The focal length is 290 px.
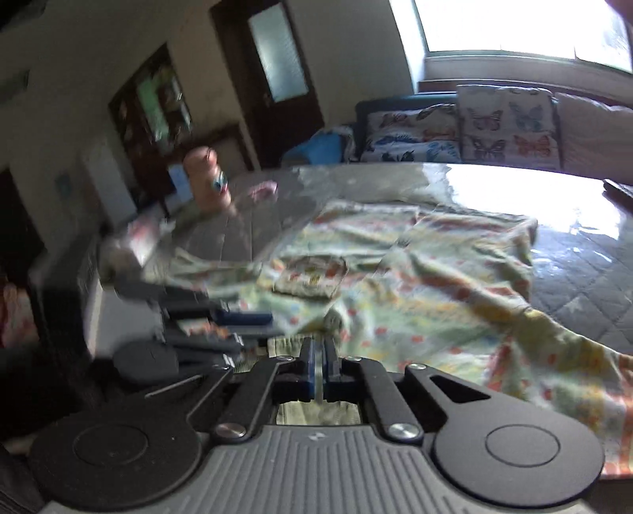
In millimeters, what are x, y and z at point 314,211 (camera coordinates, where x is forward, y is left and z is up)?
(507, 3, 110)

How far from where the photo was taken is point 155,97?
3275mm

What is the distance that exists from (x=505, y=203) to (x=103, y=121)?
5.44 meters

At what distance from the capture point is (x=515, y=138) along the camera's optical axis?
1.22 m

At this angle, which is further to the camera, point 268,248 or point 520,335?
point 268,248

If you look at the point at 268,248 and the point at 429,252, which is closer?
the point at 429,252

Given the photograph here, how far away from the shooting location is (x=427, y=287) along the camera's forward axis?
286 mm

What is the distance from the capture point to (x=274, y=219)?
52.3cm

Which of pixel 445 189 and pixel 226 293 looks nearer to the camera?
pixel 226 293

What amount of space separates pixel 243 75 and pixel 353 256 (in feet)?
9.29

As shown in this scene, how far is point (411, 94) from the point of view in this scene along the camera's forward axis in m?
1.66

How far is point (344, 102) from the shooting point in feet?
6.33

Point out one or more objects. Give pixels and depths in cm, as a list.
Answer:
- pink bottle (208, 178): 60.8 cm

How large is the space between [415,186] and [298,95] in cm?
243.3

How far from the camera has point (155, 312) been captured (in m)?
0.21

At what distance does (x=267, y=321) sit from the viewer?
0.870 ft

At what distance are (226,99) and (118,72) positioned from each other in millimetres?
2442

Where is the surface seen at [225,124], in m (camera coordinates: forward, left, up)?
(2.607, 0.926, 1.517)
